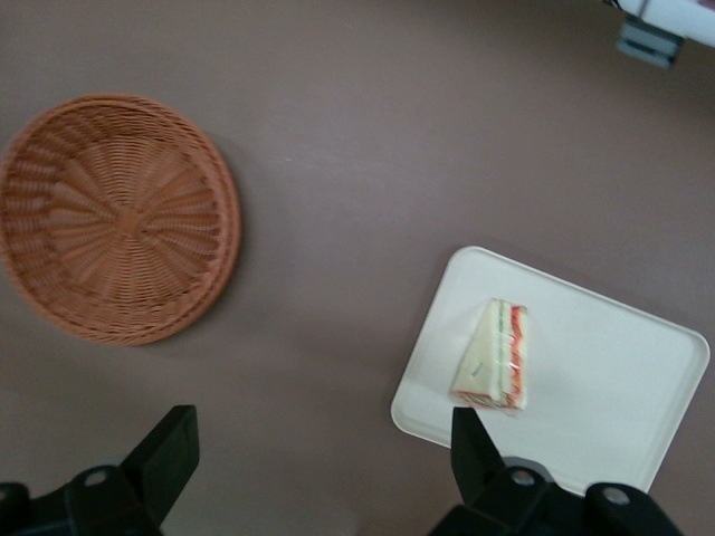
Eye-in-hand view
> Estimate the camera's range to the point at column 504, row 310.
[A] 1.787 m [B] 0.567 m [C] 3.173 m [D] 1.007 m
[B] 0.567 m
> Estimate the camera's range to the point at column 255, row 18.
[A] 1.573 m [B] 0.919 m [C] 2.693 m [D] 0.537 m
[D] 0.537 m
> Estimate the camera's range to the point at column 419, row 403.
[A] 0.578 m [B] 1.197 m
[A] 0.578 m
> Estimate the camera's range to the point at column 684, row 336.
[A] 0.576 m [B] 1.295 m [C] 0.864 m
[A] 0.576 m
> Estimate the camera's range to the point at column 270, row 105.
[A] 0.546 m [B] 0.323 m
[A] 0.546 m
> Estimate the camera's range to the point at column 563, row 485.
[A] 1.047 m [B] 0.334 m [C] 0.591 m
[C] 0.591 m
